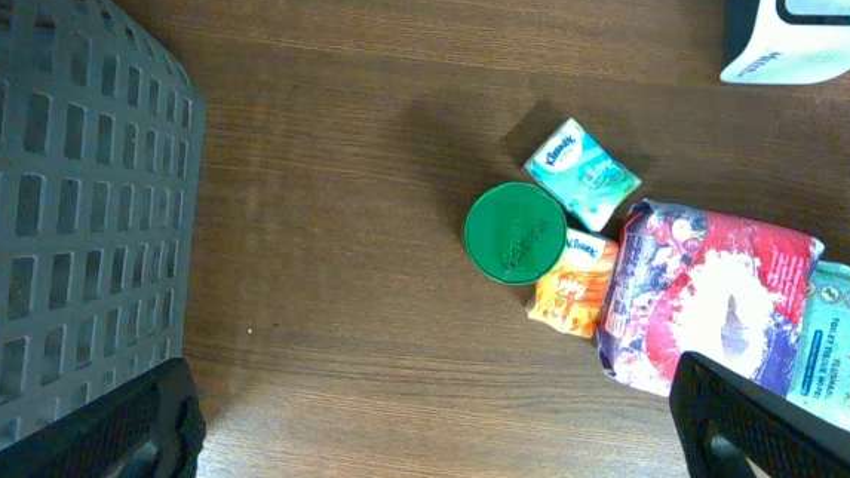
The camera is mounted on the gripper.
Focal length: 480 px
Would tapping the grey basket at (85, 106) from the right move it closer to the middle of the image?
no
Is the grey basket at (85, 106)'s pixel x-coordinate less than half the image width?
yes
